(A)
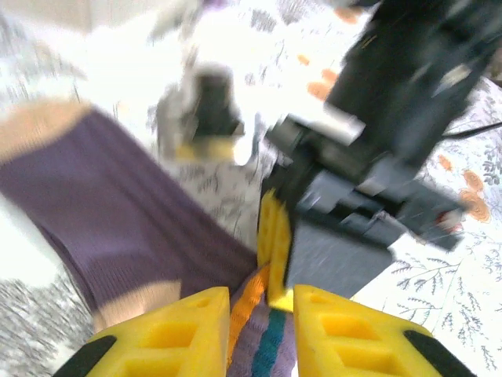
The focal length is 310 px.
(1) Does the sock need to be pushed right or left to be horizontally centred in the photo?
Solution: right
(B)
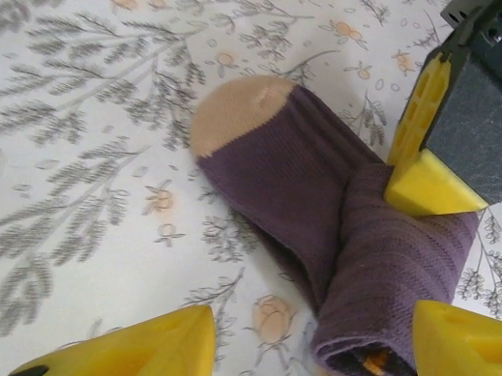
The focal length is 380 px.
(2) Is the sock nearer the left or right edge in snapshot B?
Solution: right
